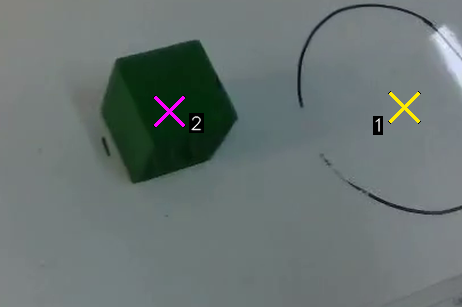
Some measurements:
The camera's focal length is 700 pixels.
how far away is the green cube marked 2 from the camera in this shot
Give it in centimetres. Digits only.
34.7
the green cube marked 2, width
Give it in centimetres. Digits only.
6.8
